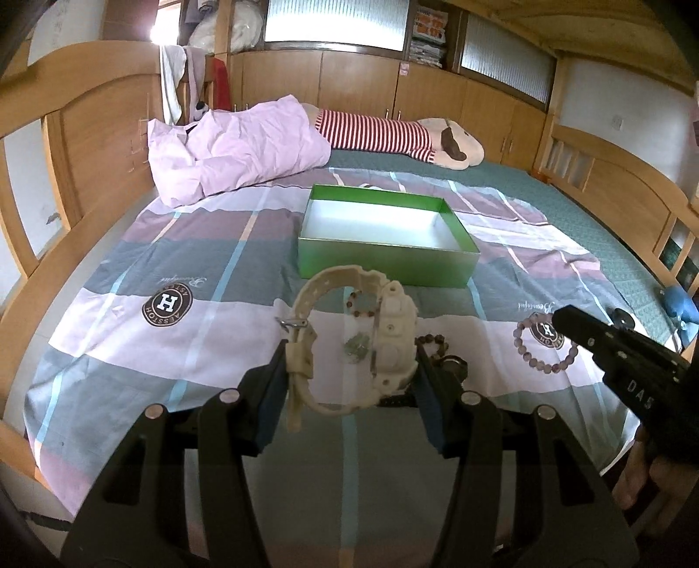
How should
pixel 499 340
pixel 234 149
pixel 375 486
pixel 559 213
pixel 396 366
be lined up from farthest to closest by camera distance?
pixel 559 213, pixel 234 149, pixel 499 340, pixel 375 486, pixel 396 366

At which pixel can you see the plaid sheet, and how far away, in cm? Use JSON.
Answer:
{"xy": [219, 280], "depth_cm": 37.3}

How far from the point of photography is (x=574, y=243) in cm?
62.1

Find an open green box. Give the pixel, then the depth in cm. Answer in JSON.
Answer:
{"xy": [385, 258], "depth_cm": 37.5}

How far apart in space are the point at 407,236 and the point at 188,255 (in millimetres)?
417

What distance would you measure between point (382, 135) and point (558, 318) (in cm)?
107.9

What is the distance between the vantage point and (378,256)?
1.226 ft

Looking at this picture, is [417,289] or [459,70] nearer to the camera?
[417,289]

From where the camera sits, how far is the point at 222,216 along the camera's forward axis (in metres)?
0.520

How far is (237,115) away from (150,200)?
0.357 meters

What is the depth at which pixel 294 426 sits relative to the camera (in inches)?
4.63

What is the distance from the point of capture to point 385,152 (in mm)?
1062

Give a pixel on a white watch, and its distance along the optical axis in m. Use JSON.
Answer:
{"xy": [350, 345], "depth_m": 0.312}

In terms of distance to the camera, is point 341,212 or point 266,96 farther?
point 266,96

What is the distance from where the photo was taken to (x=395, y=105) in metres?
1.143

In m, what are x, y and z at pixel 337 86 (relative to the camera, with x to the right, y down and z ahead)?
(-0.060, -0.917, 1.057)

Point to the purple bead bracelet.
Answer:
(551, 350)

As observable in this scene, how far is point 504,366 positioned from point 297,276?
1.063 feet

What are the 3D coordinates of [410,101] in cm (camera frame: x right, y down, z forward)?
(31.3, -89.3, 113.1)

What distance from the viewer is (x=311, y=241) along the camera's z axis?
355 mm

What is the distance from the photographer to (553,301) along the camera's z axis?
38.4 cm
